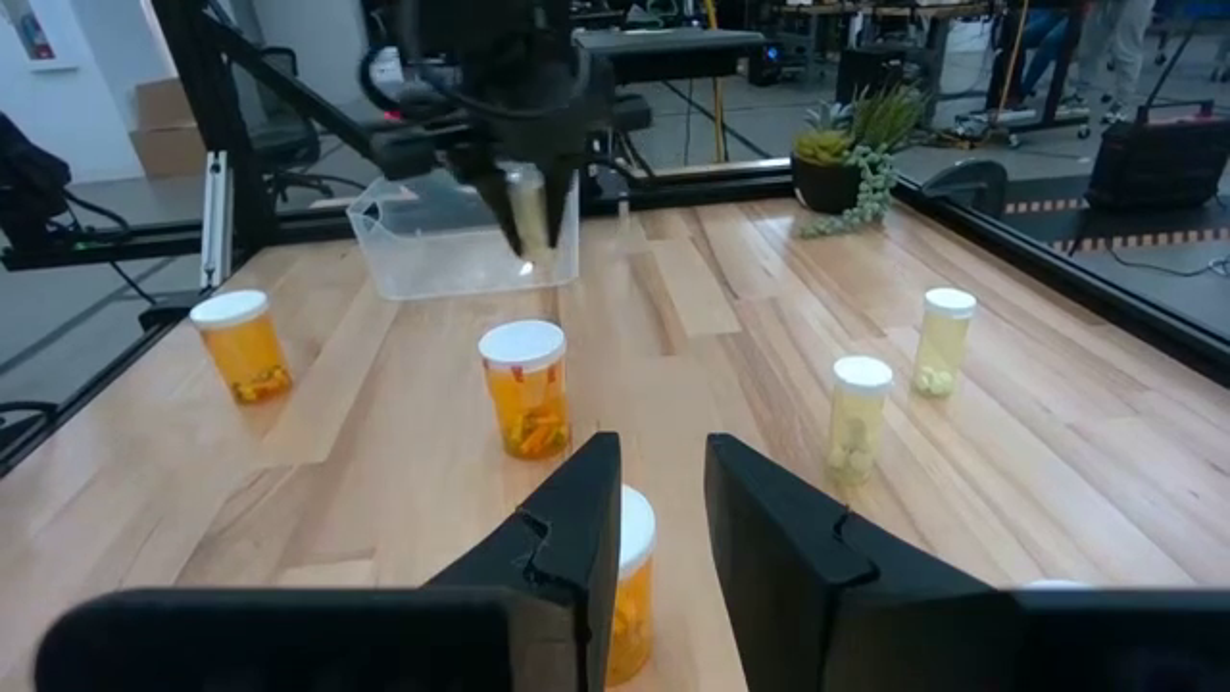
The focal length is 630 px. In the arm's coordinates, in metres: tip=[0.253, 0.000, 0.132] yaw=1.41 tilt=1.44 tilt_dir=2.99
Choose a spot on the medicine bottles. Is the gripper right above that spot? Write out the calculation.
Medicine bottles: pixel (527, 391)
Spot straight below the gripper: below the image
Offset right in the image ≈ -0.062 m
Offset up in the image ≈ 0.184 m
Image right, in the arm's axes = (cos(yaw), sin(yaw)) = (cos(1.41), sin(1.41)) = (0.160, 0.987)
Image up, in the arm's axes = (-sin(yaw), cos(yaw)) = (-0.987, 0.160)
Move = offset right × image right + offset up × image up = -0.062 × (0.160, 0.987) + 0.184 × (-0.987, 0.160) = (-0.192, -0.032) m
New position = tip + move = (0.253, 0.000) + (-0.192, -0.032) = (0.061, -0.032) m
Distance to move = √((-0.192)² + (-0.032)²) = 0.195 m
Lined up (within 0.02 m)? 0.195 ≥ 0.02, so no
